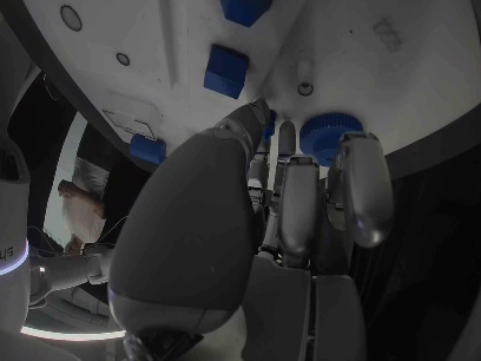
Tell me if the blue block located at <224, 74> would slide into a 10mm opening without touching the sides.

no

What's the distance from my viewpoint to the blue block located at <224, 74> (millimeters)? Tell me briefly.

I'd say 79mm.

